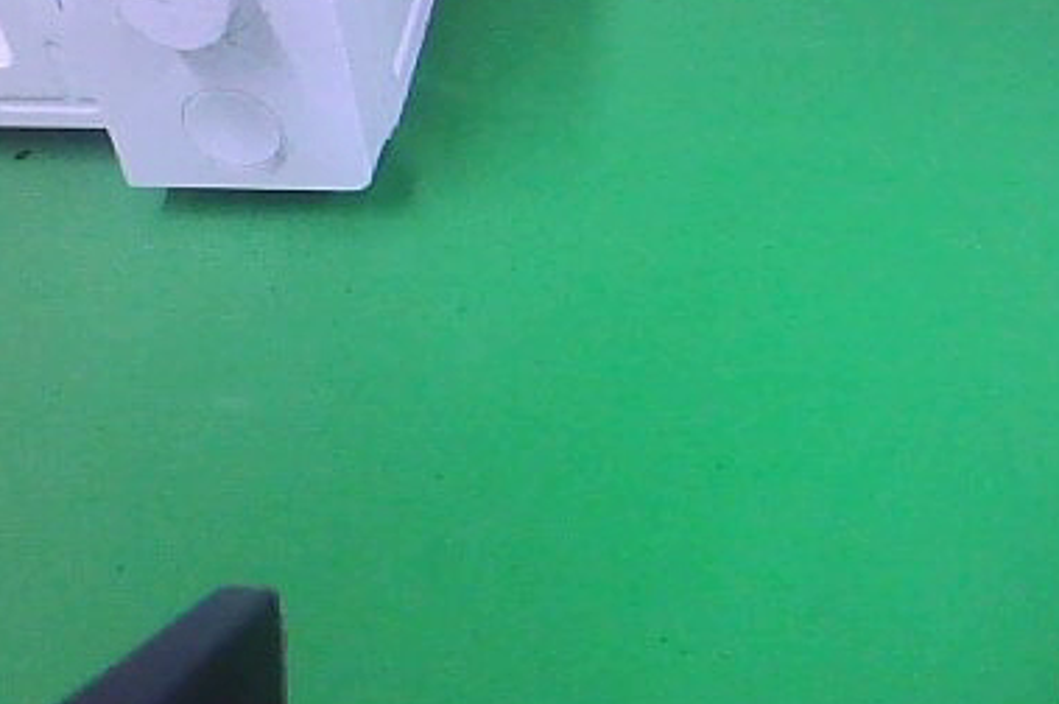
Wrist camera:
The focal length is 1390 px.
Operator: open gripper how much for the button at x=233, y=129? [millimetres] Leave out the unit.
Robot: 34
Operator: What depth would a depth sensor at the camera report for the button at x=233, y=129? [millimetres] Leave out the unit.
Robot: 503
